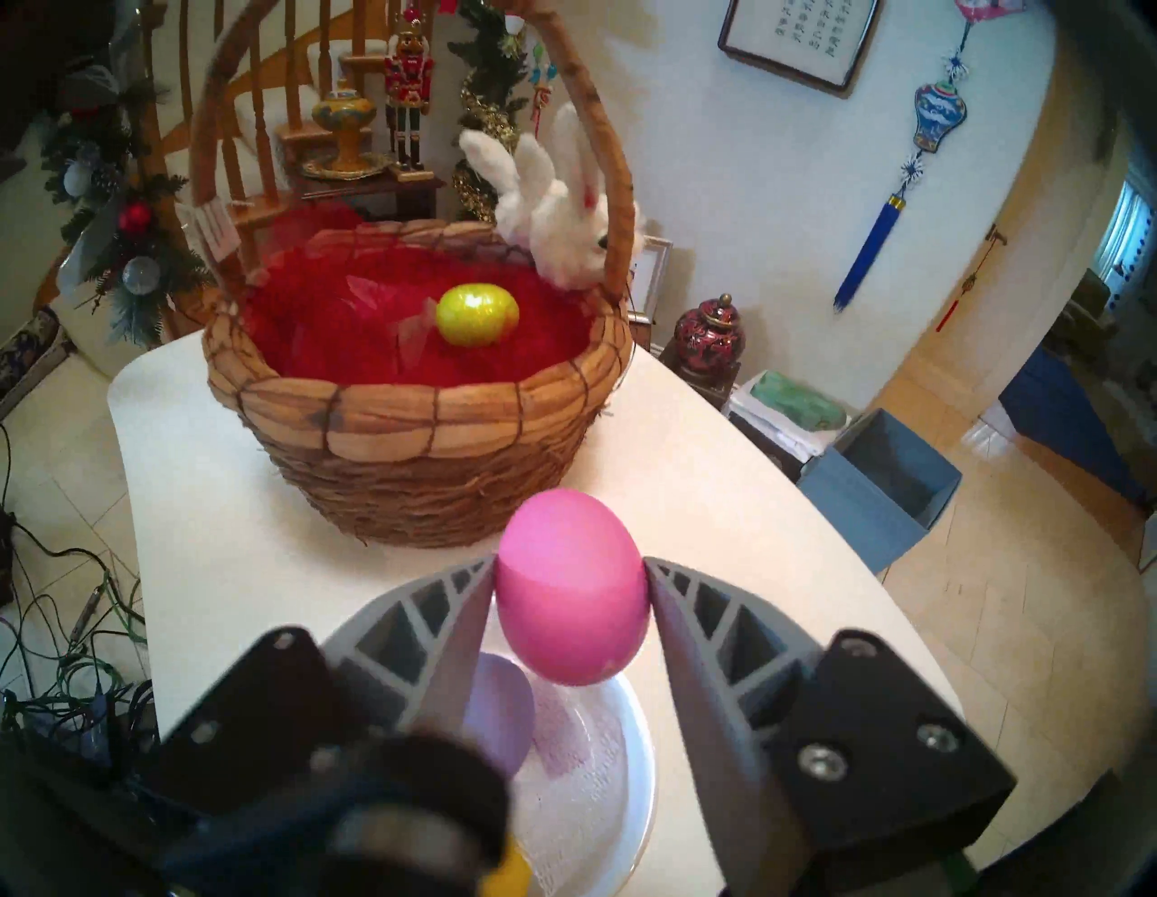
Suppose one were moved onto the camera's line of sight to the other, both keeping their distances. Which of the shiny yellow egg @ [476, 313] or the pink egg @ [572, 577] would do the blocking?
the pink egg
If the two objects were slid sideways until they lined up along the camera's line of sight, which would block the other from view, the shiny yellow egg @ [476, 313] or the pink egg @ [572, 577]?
the pink egg
